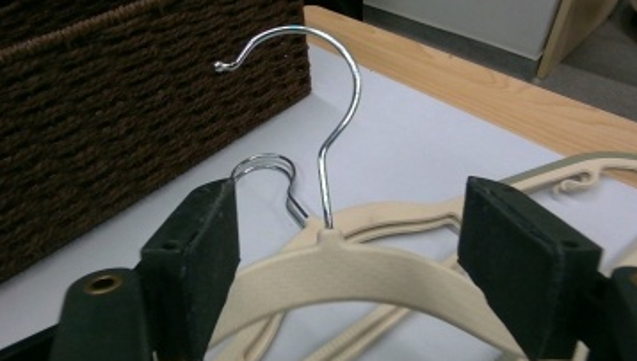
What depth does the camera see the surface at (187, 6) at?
23.0 cm
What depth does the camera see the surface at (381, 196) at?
25.9 cm
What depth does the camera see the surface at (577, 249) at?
6.6 cm
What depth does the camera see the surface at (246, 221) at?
25.7 cm
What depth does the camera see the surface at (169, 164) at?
27.5 cm
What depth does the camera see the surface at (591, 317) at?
6.6 cm
